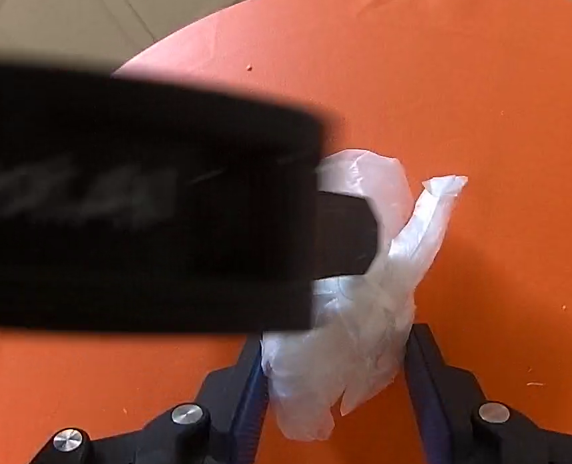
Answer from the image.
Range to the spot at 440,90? 6.0 in
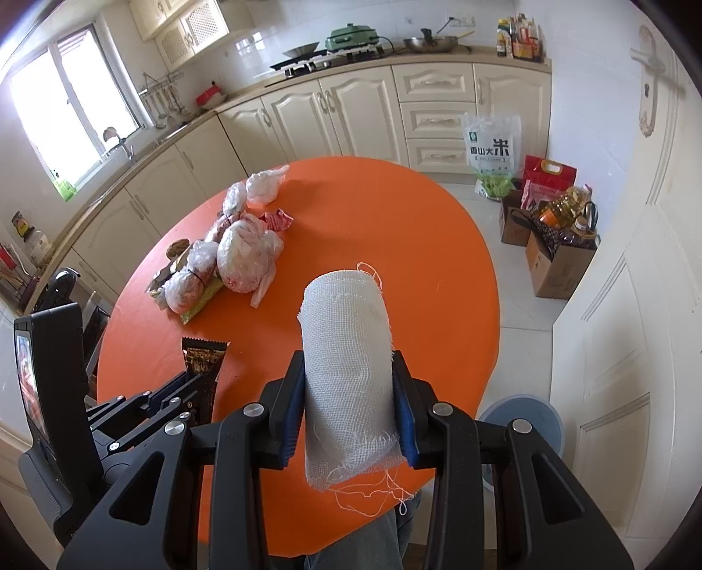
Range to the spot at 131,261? 49.0 in
